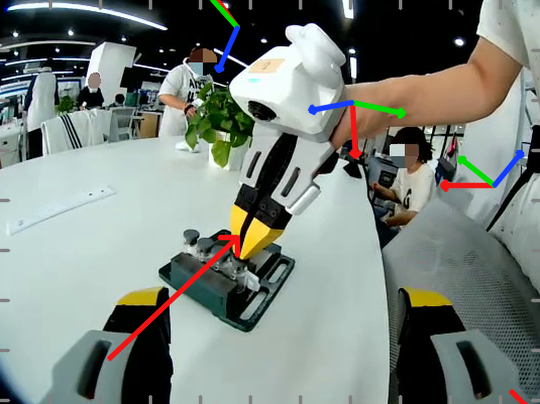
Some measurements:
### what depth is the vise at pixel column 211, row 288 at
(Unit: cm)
19.1 centimetres.

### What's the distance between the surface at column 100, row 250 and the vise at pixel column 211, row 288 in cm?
19.7 centimetres.

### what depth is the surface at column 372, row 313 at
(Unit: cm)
23.6 centimetres.

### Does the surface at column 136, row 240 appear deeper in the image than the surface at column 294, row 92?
Yes.

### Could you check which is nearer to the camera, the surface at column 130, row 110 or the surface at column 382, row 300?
The surface at column 382, row 300.

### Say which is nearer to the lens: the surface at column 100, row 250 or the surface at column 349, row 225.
The surface at column 100, row 250.

